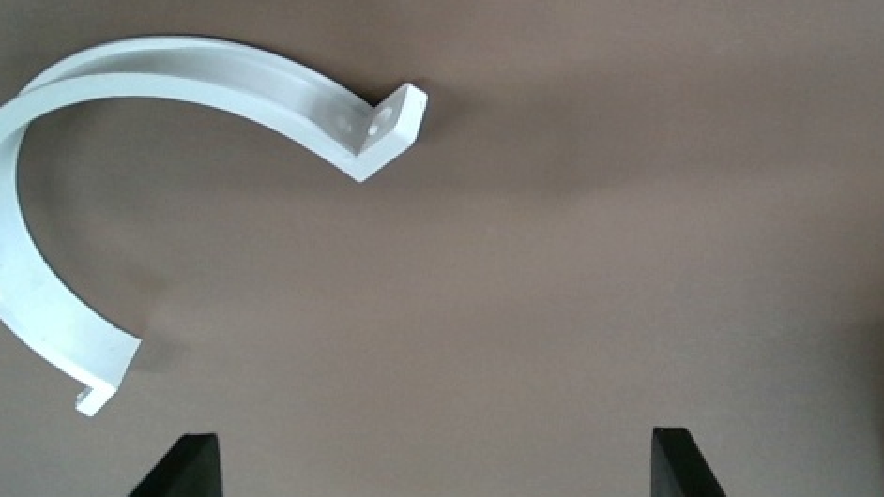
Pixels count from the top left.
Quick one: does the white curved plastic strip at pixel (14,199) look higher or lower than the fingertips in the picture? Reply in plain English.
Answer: The white curved plastic strip at pixel (14,199) is higher in the picture.
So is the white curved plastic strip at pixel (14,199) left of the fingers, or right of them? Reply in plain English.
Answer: Left, that's it.
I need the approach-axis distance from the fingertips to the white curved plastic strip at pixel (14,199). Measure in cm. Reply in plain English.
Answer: Something like 9.4 centimetres.
